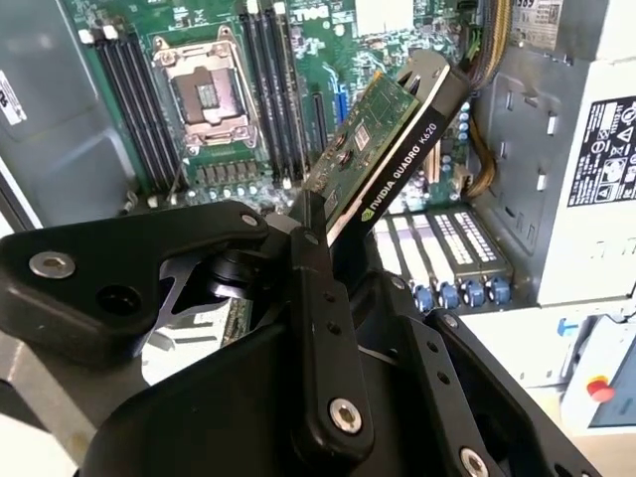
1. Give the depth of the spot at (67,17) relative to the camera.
About 0.305 metres
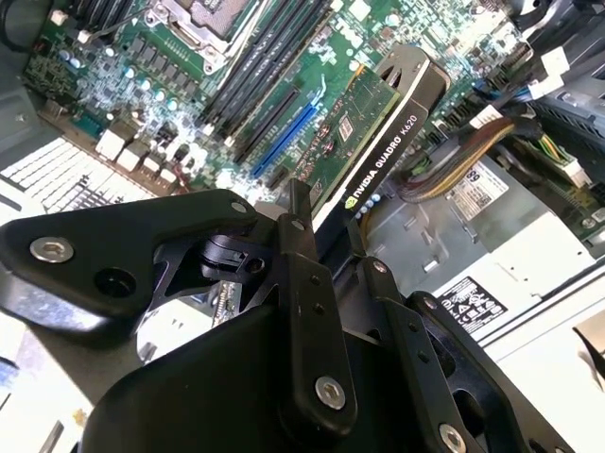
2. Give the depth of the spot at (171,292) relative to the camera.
About 0.103 metres
